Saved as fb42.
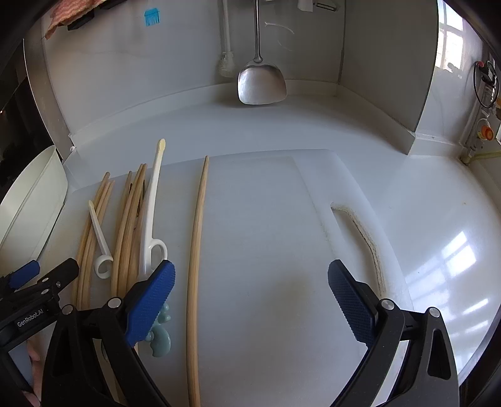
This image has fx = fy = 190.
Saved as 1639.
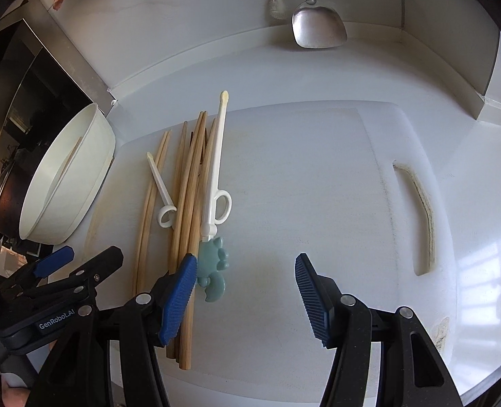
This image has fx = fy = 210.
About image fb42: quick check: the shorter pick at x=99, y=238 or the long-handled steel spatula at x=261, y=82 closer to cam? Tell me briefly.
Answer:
Closer: the shorter pick
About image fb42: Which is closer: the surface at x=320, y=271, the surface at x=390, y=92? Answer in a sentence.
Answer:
That's the surface at x=320, y=271.
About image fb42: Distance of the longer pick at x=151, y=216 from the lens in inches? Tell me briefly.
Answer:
About 4.9 in.
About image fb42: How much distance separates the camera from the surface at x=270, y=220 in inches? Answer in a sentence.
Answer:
The camera is 6.2 in from the surface at x=270, y=220.
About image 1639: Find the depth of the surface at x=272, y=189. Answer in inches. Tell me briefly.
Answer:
6.6 in or so.
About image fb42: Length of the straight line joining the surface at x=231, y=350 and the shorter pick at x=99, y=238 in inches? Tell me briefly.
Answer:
5.7 in
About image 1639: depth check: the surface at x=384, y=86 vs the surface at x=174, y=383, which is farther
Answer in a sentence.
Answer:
It's the surface at x=384, y=86.
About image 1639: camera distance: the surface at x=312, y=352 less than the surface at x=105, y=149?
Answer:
yes
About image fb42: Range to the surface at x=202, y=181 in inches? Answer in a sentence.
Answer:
It's 7.3 in away.
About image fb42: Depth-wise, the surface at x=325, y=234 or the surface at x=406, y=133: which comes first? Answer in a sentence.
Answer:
That would be the surface at x=325, y=234.
